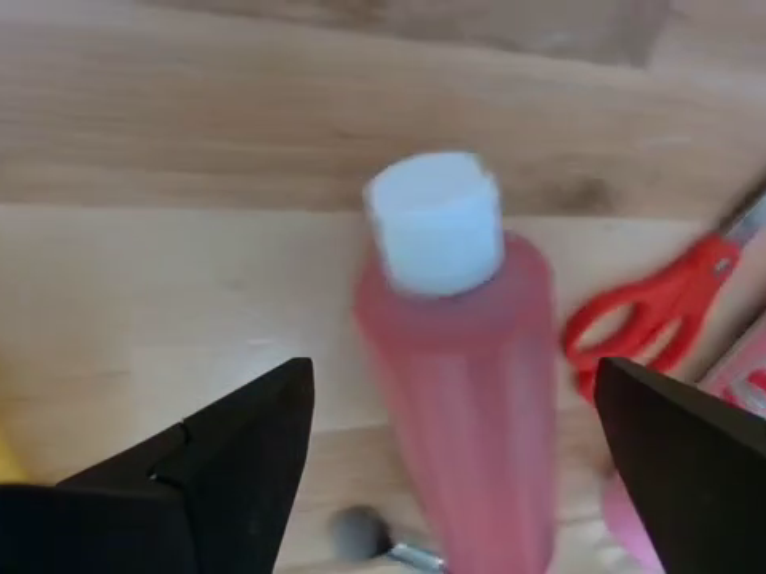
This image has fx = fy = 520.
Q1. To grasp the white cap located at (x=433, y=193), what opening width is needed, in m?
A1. 0.027 m

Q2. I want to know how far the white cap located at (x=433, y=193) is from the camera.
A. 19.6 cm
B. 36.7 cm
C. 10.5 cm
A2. C

